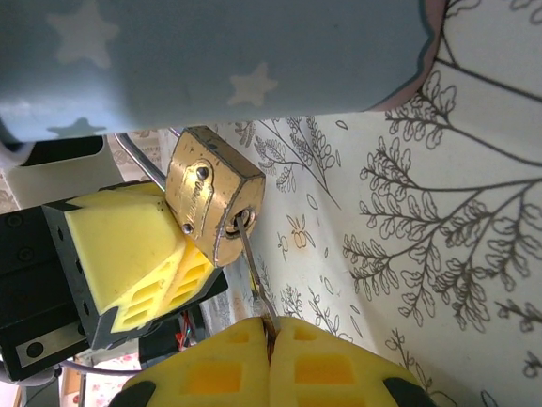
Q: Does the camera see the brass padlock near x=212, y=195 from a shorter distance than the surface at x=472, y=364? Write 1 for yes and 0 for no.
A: 0
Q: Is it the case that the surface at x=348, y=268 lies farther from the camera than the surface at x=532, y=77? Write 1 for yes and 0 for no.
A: 1
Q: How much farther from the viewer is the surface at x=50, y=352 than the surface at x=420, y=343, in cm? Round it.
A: ~8 centimeters
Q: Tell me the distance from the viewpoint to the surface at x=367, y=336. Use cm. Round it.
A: ~9 centimeters
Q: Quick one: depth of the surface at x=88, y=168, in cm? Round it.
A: ~18 centimeters
